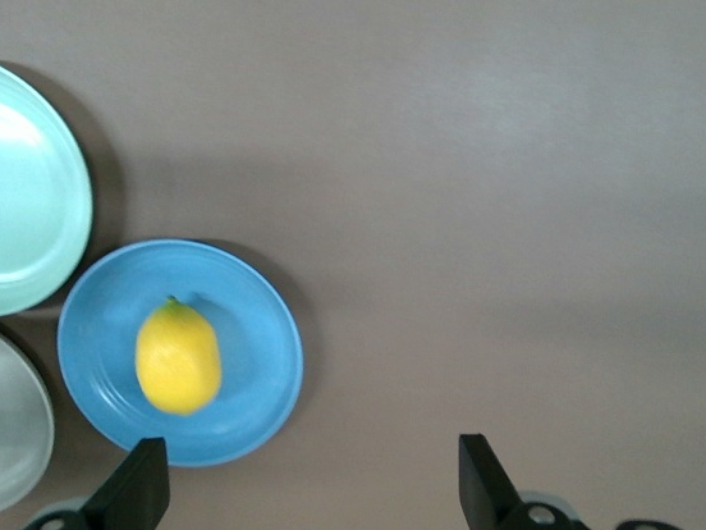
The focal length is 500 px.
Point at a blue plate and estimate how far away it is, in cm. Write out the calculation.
Position in the image: (118, 292)
Endpoints: (61, 313), (299, 390)
Span in the image = √((299 - 61)² + (390 - 313)²) = 250 px
Physical span ≈ 19.8 cm
Depth = focal length · physical span / span in the image = 500 · 19.8 / 250 = 39.6 cm
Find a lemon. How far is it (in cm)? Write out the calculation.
Position in the image: (178, 348)
Endpoints: (178, 301), (178, 414)
Span in the image = 414 - 301 = 113 px
Physical span ≈ 8.5 cm
Depth = focal length · physical span / span in the image = 500 · 8.5 / 113 = 37.6 cm
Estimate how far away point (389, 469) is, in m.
0.451
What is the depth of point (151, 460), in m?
0.136
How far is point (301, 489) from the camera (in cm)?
45.7
